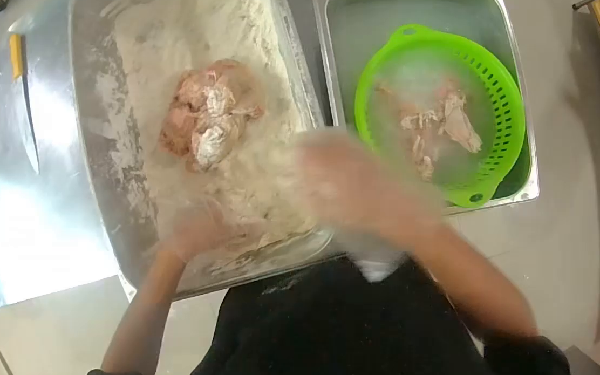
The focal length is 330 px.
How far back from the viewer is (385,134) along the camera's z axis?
0.430 meters

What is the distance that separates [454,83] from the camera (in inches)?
16.07

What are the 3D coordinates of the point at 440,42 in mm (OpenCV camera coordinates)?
(184, -202, 389)

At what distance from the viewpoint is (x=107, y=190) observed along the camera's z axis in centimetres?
40.9

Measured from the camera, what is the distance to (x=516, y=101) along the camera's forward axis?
0.361 m

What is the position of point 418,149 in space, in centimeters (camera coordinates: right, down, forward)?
(15.8, -5.3, 42.5)

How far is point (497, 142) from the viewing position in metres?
0.409

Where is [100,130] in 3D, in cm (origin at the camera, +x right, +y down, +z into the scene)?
(-30.0, -9.1, 42.6)

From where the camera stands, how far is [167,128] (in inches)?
19.82

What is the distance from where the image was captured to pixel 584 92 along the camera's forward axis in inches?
42.59

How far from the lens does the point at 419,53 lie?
402 millimetres

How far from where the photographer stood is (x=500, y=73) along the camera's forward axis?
36.6 cm
